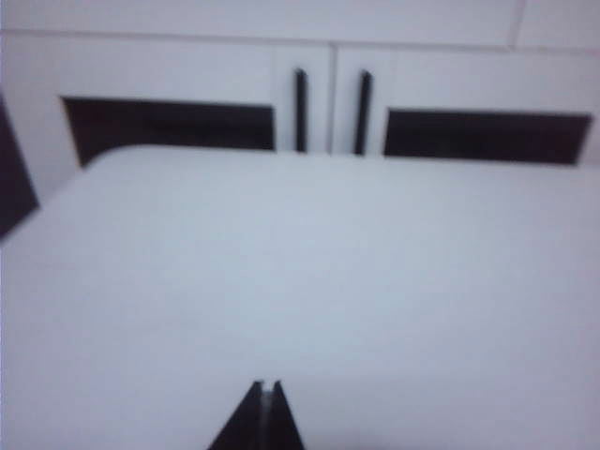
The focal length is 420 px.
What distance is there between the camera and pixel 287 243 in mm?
349

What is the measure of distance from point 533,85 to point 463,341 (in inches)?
15.14

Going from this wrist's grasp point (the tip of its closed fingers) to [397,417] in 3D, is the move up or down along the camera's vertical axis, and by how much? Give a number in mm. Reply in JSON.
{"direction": "down", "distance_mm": 60}

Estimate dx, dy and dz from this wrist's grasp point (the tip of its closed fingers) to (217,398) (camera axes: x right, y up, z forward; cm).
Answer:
(-3.8, -5.3, 12.9)

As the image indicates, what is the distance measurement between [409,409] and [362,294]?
0.295ft

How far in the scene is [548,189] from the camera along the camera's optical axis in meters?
0.449

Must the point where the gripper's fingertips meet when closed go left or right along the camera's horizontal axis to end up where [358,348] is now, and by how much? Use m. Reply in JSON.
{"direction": "right", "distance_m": 0.040}

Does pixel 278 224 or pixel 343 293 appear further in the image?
pixel 278 224

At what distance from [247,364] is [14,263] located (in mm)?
202

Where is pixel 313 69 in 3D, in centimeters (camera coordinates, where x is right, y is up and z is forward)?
(0.7, 18.4, 50.1)

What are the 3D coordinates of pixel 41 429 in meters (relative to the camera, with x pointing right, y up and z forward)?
(-0.129, -0.099, 0.206)

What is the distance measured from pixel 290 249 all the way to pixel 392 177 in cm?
17.7

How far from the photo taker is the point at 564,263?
0.337 m

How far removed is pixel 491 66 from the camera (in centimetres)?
49.8

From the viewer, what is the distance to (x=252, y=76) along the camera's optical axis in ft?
1.656

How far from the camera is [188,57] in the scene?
49.4cm

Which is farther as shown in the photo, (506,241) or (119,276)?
(506,241)

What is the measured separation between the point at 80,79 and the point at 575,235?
1.811 feet

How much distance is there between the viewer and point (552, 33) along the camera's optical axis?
47.9 cm

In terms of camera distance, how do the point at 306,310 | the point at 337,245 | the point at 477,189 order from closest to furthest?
the point at 306,310 → the point at 337,245 → the point at 477,189

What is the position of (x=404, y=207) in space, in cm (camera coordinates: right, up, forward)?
(9.2, 1.8, 40.6)

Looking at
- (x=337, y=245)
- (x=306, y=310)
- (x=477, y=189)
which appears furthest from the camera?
(x=477, y=189)

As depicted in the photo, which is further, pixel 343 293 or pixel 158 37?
pixel 158 37

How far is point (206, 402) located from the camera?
0.222 meters

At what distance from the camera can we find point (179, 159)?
0.484 metres

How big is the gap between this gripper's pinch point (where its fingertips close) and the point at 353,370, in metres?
0.157

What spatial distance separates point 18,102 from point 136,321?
411 millimetres
